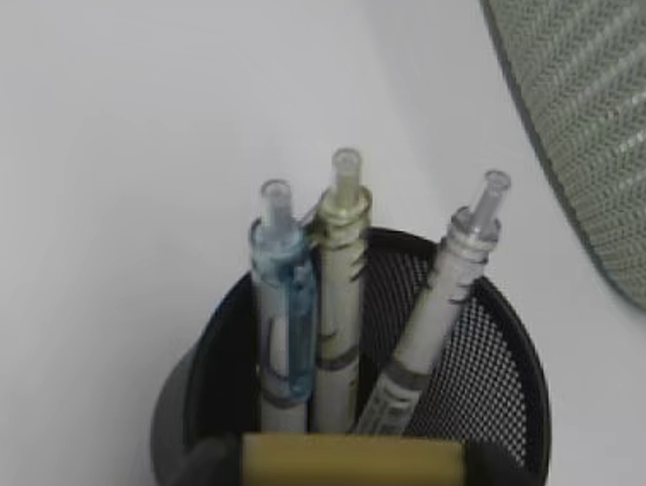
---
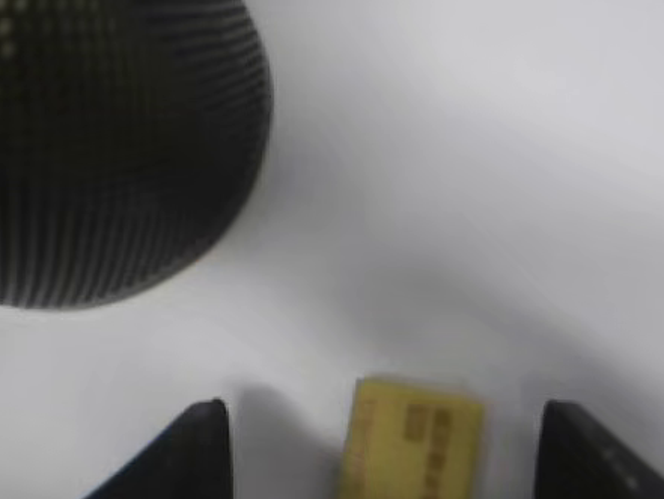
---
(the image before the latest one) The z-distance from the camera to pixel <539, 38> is 301 millimeters.
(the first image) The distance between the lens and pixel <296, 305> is 174 millimeters.
